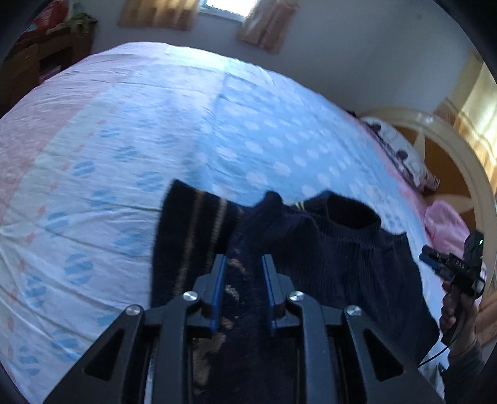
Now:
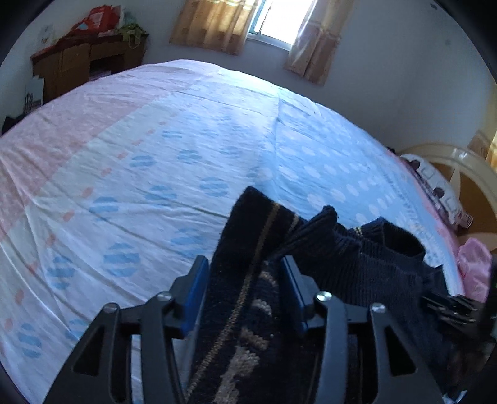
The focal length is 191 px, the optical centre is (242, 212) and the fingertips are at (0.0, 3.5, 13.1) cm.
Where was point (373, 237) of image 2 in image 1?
[319, 213]
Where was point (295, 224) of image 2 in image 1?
[225, 209]
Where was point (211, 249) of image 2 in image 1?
[150, 245]
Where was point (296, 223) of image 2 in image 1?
[226, 208]
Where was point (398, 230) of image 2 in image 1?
[348, 201]
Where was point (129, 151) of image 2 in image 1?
[71, 160]
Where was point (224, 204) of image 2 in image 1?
[159, 198]
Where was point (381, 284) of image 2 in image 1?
[337, 262]
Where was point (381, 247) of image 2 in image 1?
[331, 223]
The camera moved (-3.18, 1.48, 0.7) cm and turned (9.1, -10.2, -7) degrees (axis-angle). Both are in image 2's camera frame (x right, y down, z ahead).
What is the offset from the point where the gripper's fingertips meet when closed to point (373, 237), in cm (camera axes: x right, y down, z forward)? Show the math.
Match in image 1: (319, 213)
Lens distortion: too large to triangulate
Estimated depth ≈ 18.1 cm
Right of the camera ≈ 15.0 cm
Down from the camera ≈ 2.9 cm
Offset = (right, down, depth) − fingertips = (15.0, 2.9, 18.1) − (0.0, 3.5, 13.1) = (15.0, -0.6, 5.0) cm
Between the fingers? no
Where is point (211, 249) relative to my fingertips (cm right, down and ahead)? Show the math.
Match in image 1: (150, 245)
Lens distortion: too large to triangulate
Estimated depth ≈ 15.0 cm
Right of the camera = (x − centre x) × depth ÷ focal length = (211 − 242) × 15.0 ÷ 191 = -2.4 cm
Down from the camera = (y − centre y) × depth ÷ focal length = (249 − 212) × 15.0 ÷ 191 = 2.9 cm
Offset = (right, down, depth) − fingertips = (-2.4, 2.9, 15.0) − (0.0, 3.5, 13.1) = (-2.4, -0.6, 1.9) cm
Between the fingers? no
